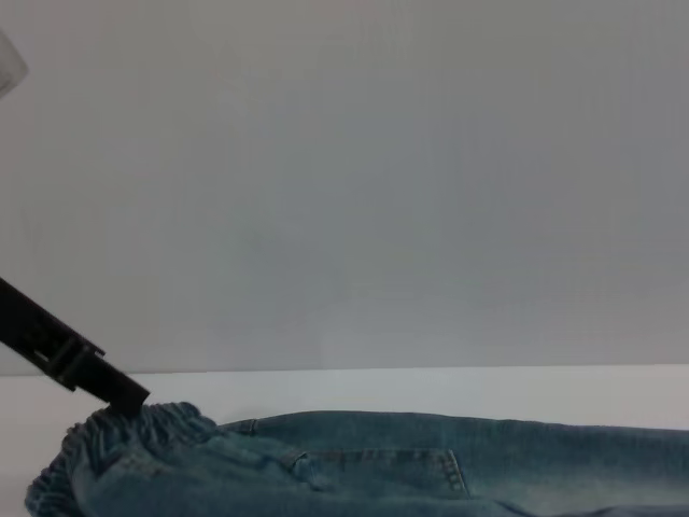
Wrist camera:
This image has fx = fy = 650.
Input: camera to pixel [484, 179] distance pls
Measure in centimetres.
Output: Depth: 46.4 centimetres.
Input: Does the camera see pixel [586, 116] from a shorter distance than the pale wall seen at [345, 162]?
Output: Yes
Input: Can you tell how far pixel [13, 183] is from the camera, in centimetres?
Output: About 59.6 centimetres.
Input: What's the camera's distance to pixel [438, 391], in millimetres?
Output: Depth: 500 millimetres.
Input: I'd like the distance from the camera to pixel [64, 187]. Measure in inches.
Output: Roughly 22.9 inches from the viewpoint.
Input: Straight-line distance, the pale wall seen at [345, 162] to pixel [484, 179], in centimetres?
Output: Roughly 10.7 centimetres.
